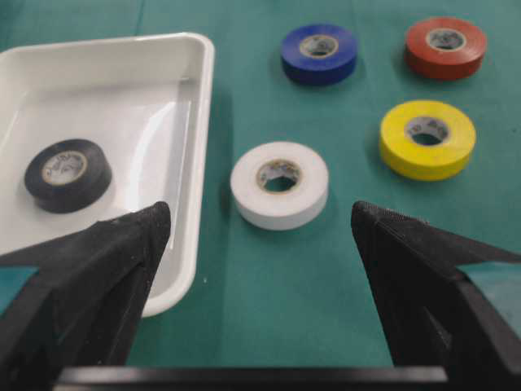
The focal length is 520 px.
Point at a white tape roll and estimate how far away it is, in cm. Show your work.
Position in the image: (269, 208)
Opposite edges: (231, 186), (327, 186)
Apparent size = 327 - 231 = 96 px
Real size ≈ 7.4 cm
Distance from the camera = focal length · real size / apparent size = 520 · 7.4 / 96 = 40.1 cm
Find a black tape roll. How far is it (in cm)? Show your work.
Position in the image: (69, 174)
Opposite edges: (31, 194), (105, 157)
Apparent size = √((105 - 31)² + (194 - 157)²) = 83 px
Real size ≈ 6.4 cm
Distance from the camera = focal length · real size / apparent size = 520 · 6.4 / 83 = 40.1 cm
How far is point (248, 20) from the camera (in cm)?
57.3
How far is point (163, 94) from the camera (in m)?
0.506
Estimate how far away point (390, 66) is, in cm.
50.2
